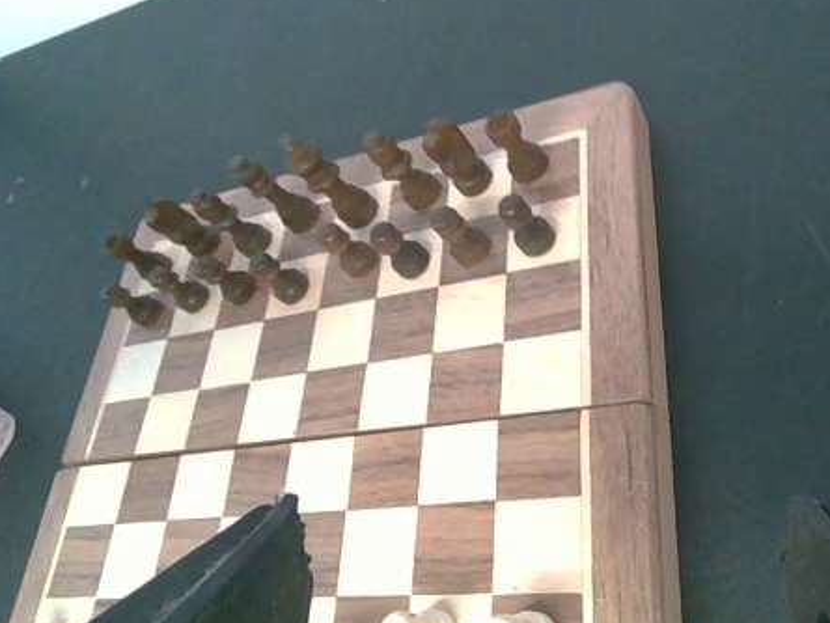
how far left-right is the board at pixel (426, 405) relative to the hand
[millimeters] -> Left: 42 mm
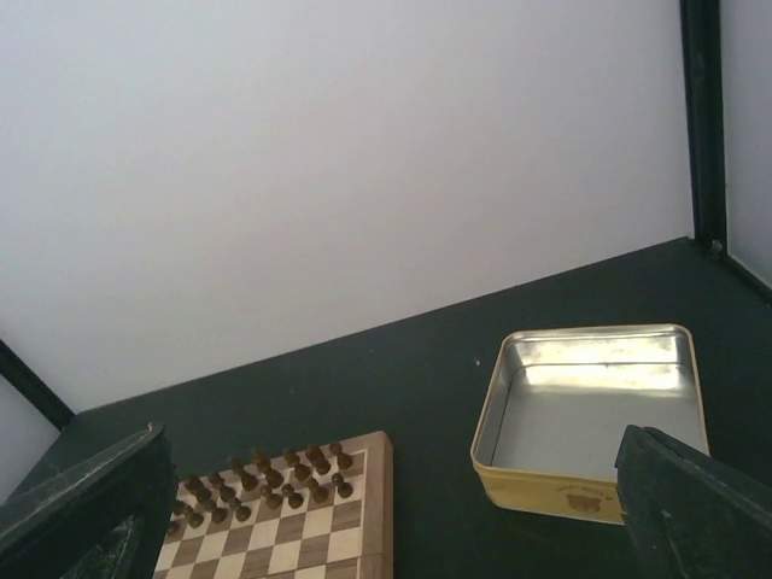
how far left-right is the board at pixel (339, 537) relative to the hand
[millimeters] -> Left: 46 mm
